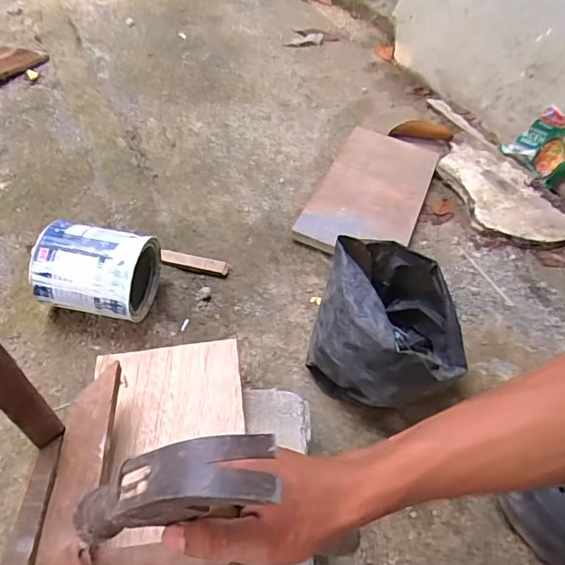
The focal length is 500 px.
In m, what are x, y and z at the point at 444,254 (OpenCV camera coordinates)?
(0.259, -0.045, 0.804)

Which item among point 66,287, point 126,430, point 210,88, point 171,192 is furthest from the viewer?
point 210,88

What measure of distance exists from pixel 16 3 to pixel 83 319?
1.045 metres

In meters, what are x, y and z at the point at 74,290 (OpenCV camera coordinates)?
(-0.249, 0.009, 0.602)

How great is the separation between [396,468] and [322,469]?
4.8 cm

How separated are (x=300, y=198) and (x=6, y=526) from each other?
2.008 feet

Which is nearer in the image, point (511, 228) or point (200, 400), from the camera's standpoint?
point (200, 400)

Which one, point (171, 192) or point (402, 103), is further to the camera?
point (402, 103)

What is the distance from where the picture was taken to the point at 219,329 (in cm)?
67.9

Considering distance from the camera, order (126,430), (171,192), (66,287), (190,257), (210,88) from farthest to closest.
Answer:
1. (210,88)
2. (171,192)
3. (190,257)
4. (66,287)
5. (126,430)

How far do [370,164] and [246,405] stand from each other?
0.557m

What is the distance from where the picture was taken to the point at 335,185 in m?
0.883

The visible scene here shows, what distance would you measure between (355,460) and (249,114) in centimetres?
82.6

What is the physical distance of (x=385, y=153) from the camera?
94.1 centimetres

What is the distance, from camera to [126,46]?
1143mm

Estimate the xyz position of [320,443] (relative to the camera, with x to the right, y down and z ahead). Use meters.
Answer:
(0.044, 0.183, 0.593)

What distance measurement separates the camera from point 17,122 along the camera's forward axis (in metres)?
0.920

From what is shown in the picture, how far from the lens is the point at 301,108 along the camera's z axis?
3.463ft

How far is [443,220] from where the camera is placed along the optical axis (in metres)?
0.867

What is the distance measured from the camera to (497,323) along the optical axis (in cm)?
72.7

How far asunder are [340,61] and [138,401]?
1.032m

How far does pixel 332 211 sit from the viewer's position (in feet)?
2.625

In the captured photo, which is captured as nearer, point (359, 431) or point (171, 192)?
point (359, 431)
